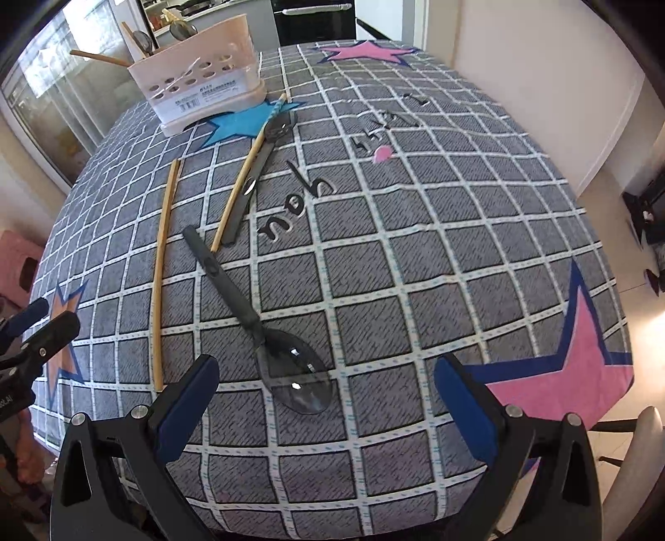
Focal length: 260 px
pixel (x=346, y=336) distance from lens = 5.4 inches.
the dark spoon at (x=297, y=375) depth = 5.2 inches.
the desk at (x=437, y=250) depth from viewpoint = 6.0 inches.
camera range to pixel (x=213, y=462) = 4.4 inches.
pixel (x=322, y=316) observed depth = 5.7 inches.
